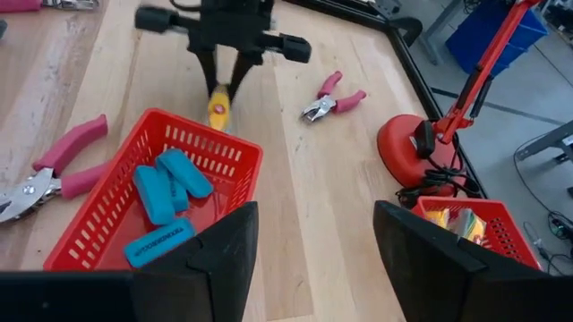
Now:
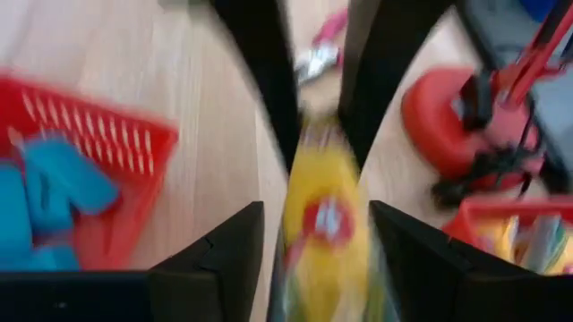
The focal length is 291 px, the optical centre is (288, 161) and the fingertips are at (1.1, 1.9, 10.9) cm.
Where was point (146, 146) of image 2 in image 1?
[235, 158]
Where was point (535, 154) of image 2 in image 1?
[461, 172]
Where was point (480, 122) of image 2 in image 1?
[427, 153]
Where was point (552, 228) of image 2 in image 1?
[468, 215]
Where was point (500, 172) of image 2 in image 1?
[440, 184]
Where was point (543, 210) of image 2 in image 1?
[464, 205]
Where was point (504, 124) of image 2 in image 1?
[441, 154]
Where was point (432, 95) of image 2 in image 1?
[397, 134]
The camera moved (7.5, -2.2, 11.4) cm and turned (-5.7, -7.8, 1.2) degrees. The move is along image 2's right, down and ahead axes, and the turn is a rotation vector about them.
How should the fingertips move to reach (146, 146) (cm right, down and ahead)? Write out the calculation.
Match in image 1: (235, 158)
Lens distortion: small
Corrected for the turn = (235, 158) rotated by (5.7, 7.8, -1.2) degrees = (275, 130)
Shift in x = 275 − 146 = 129 px
Pixels from centre = 275 − 288 = -13 px
Depth = (focal length × move right − pixels from centre × move ahead) ÷ shift = (291 × 7.5 − (-13) × 11.4) ÷ 129 = (2182.5 − (-148.2)) ÷ 129 = 2330.7 ÷ 129 = 18.1 cm
Right of the camera = (x − centre x) × depth ÷ focal length = (146 − 288) × 18.1 ÷ 291 = -8.8 cm
Down from the camera = (y − centre y) × depth ÷ focal length = (146 − 161) × 18.1 ÷ 291 = -0.9 cm
Offset = (right, down, depth) − fingertips = (-8.8, -0.9, 18.1) − (1.1, 1.9, 10.9) = (-9.9, -2.8, 7.2) cm
Between the fingers? no
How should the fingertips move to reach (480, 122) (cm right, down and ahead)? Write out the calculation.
Match in image 1: (427, 153)
Lens distortion: small
Corrected for the turn = (427, 153) rotated by (5.7, 7.8, -1.2) degrees = (480, 118)
Shift in y = 118 − 122 = -4 px, too small to triangulate
Estimated depth ≈ 25.5 cm
Right of the camera = (x − centre x) × depth ÷ focal length = (480 − 288) × 25.5 ÷ 291 = 16.8 cm
Down from the camera = (y − centre y) × depth ÷ focal length = (122 − 161) × 25.5 ÷ 291 = -3.4 cm
Offset = (right, down, depth) − fingertips = (16.8, -3.4, 25.5) − (1.1, 1.9, 10.9) = (15.7, -5.3, 14.6) cm
Between the fingers? no
